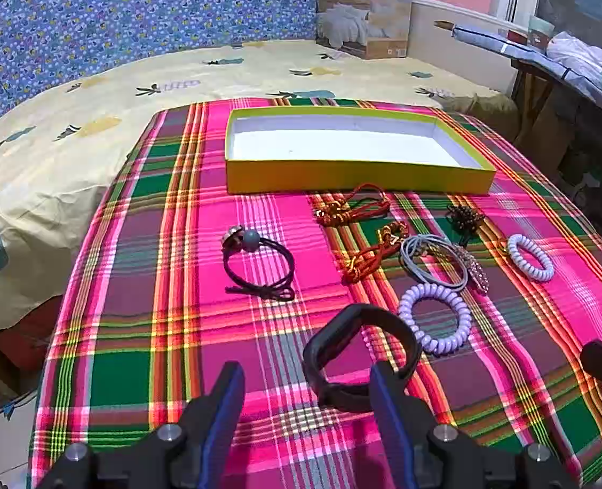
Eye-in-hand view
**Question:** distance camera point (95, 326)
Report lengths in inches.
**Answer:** It's roughly 6.8 inches from the lens.

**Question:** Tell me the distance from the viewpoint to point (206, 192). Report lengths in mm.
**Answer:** Maybe 288 millimetres.

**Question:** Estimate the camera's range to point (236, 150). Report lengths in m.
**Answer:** Its depth is about 0.354 metres.

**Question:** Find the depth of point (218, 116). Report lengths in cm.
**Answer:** Point (218, 116) sits about 43.8 centimetres away.

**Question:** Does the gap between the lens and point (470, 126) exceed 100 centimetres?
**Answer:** Nope.

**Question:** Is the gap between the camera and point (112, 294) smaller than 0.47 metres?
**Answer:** Yep.

